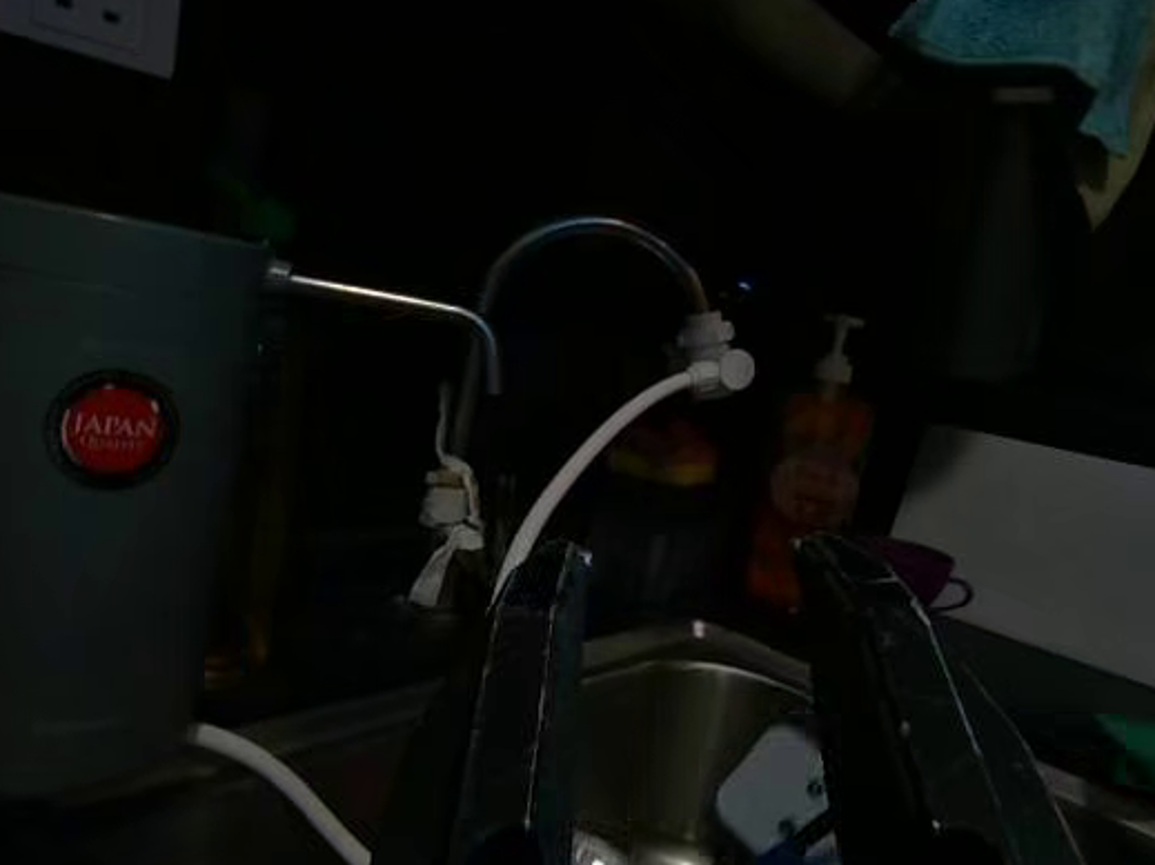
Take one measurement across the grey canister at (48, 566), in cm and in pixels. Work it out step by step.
Real size ≈ 24.7 cm
Edge pixels: (14, 795), (102, 214)
Size in the image = sqrt((102 - 14)^2 + (795 - 214)^2) = 588 px
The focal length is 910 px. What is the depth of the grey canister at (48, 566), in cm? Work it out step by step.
Depth = focal length * real size / size in the image = 910 * 24.7 / 588 = 38.2 cm
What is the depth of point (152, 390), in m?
0.379
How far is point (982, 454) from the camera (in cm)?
92.4
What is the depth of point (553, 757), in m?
0.077
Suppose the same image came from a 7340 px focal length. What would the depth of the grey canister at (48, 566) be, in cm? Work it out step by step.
Depth = focal length * real size / size in the image = 7340 * 24.7 / 588 = 308.3 cm
